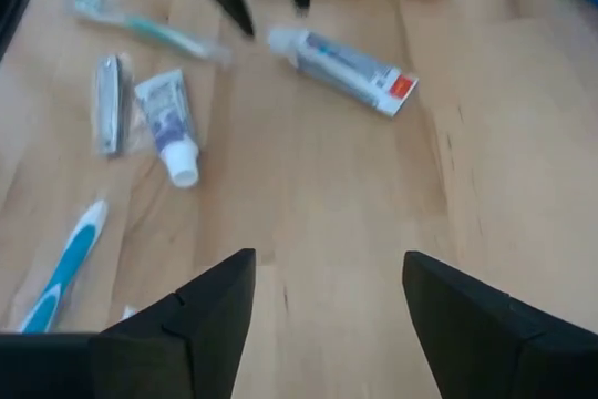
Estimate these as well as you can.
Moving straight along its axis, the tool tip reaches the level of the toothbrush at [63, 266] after 7.7 centimeters.
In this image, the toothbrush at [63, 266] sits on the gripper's left.
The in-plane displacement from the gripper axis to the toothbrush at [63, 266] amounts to 14.3 centimeters left and 4.7 centimeters down.
